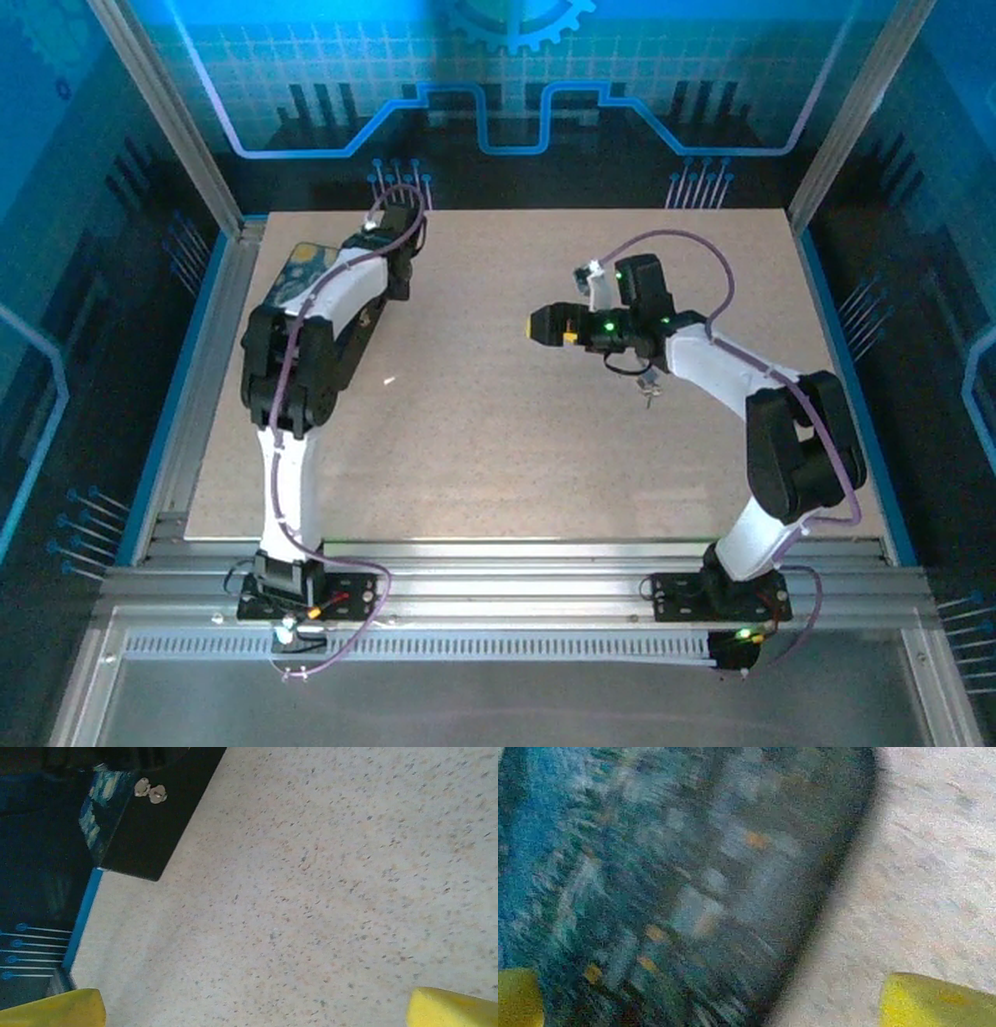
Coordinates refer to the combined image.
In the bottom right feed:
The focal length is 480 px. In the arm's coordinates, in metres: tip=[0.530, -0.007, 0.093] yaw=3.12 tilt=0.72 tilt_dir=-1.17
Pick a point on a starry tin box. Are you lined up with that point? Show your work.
Starry tin box: at (615, 833)
Spot straight below the gripper: (707, 997)
Error right in the image ≈ -0.016 m
Error up in the image ≈ 0.032 m
Image right, in the arm's axes = (cos(yaw), sin(yaw)) = (cos(3.12), sin(3.12)) = (-1.000, 0.022)
Image up, in the arm's axes = (-sin(yaw), cos(yaw)) = (-0.022, -1.000)
Move = error right × image right + error up × image up = -0.016 × (-1.000, 0.022) + 0.032 × (-0.022, -1.000) = (0.015, -0.032) m
Target = tip + move = (0.530, -0.007) + (0.015, -0.032) = (0.545, -0.039) m
Length of the move = √(0.015² + (-0.032)²) = 0.035 m
Lined up (within 0.02 m)? 0.035 ≥ 0.02, so no
